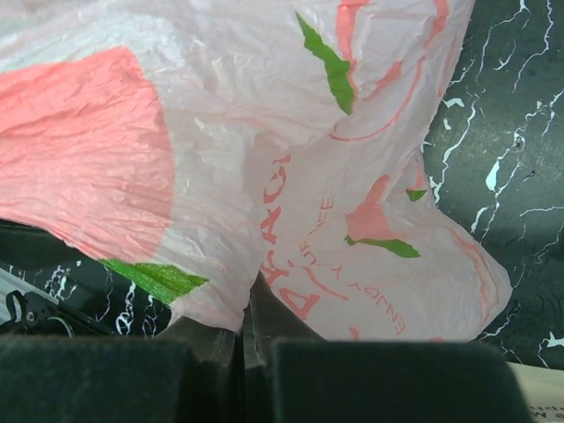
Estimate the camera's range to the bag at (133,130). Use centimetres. roughly 10.6cm
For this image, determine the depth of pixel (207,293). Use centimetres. roughly 9.6cm
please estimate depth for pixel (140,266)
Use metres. roughly 0.094m
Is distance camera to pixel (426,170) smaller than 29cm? no
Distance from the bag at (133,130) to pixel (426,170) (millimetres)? roughly 349mm
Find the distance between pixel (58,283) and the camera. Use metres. roughly 0.595m
